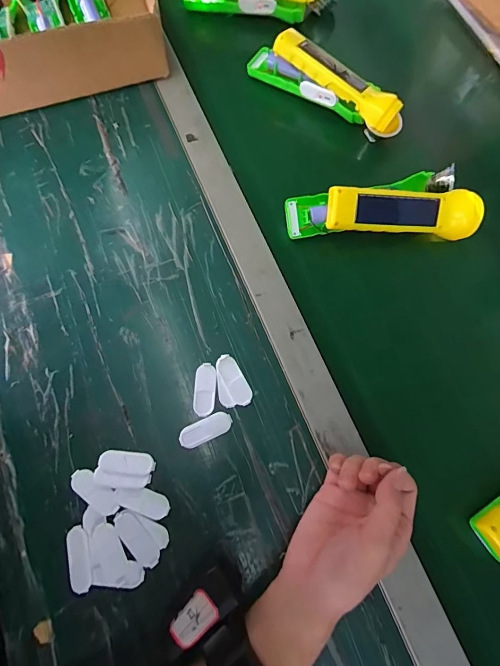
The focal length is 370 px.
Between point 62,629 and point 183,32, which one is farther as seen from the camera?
point 183,32

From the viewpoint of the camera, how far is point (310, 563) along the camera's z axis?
0.27 m

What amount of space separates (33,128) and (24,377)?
30.8 cm

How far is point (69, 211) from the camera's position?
41.8 cm

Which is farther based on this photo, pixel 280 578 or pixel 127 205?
pixel 127 205

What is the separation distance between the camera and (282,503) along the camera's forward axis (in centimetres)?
33.2

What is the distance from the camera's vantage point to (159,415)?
0.35 meters

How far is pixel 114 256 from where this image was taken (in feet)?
1.31

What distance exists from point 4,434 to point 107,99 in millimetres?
408

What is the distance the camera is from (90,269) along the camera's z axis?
39.5 cm

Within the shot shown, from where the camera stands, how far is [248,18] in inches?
20.34

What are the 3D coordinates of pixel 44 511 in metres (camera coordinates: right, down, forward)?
(-0.183, 0.160, 0.329)

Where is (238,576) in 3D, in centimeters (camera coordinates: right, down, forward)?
(-1.0, 20.2, 30.5)

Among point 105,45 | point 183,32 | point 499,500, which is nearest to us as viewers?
point 499,500

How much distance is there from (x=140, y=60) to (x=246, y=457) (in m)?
0.47

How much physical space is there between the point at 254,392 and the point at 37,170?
0.36 meters

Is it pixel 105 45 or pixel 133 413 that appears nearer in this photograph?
pixel 133 413

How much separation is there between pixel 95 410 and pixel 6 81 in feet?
1.25

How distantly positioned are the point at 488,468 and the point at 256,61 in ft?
1.81

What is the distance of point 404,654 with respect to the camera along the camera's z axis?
29.2cm

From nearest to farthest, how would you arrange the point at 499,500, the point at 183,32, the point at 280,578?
the point at 280,578, the point at 499,500, the point at 183,32

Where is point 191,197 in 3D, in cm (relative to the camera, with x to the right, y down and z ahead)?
(-6.7, -15.3, 41.8)

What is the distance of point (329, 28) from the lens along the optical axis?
0.53m
